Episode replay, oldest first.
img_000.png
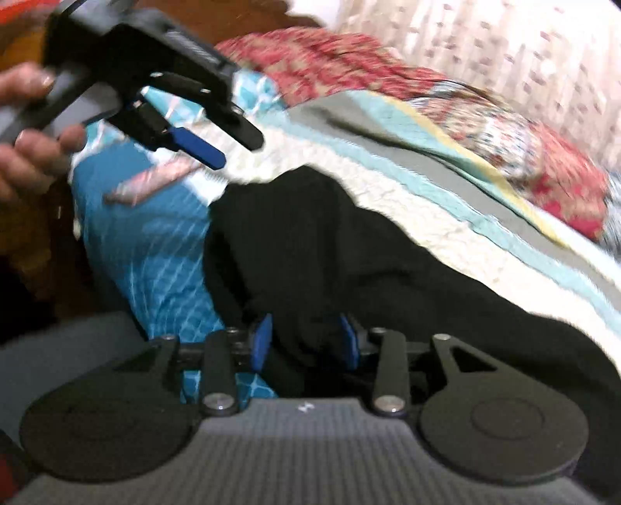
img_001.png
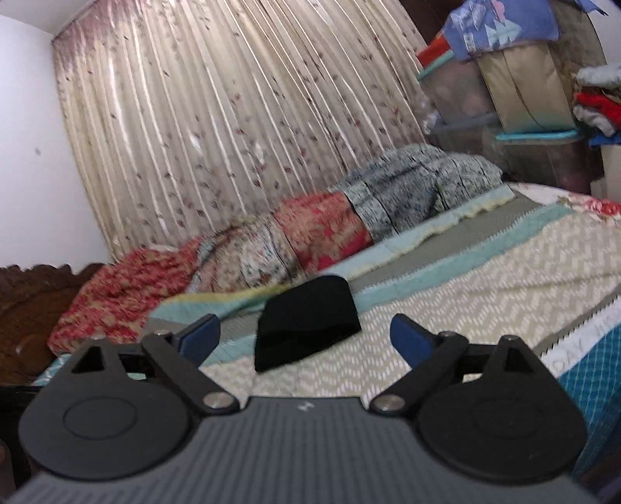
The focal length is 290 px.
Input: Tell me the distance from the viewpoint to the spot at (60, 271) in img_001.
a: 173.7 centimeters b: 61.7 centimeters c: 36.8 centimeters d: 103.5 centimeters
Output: d: 103.5 centimeters
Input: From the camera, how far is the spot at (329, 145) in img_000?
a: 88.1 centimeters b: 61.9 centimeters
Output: b: 61.9 centimeters
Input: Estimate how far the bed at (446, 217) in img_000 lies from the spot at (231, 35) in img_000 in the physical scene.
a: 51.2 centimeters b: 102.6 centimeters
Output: b: 102.6 centimeters
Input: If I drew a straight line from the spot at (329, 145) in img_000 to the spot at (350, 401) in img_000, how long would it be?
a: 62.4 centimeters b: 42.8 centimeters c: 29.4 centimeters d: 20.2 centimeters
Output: a: 62.4 centimeters
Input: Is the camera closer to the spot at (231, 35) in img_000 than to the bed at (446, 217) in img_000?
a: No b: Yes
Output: a: No
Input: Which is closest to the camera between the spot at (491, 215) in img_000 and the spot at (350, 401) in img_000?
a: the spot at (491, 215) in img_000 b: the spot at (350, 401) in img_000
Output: b: the spot at (350, 401) in img_000
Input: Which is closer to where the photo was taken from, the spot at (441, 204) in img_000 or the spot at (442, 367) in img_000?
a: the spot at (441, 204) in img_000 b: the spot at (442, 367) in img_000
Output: b: the spot at (442, 367) in img_000
